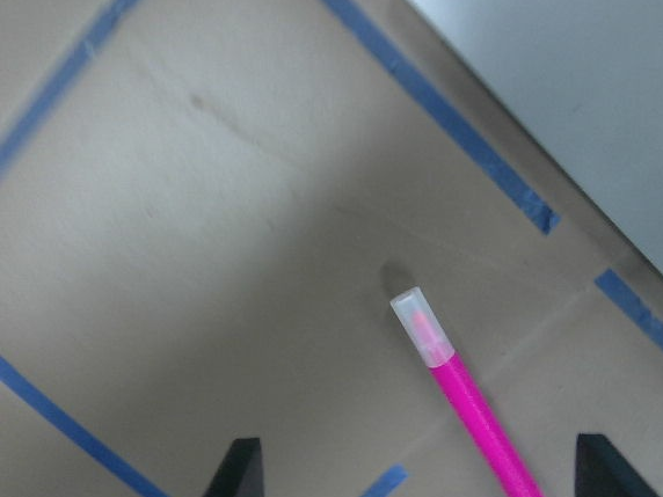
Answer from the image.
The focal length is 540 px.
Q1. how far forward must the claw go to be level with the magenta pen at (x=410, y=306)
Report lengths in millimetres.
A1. ~96 millimetres

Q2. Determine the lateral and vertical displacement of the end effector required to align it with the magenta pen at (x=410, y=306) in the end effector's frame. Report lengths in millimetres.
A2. 4 millimetres right; 23 millimetres up

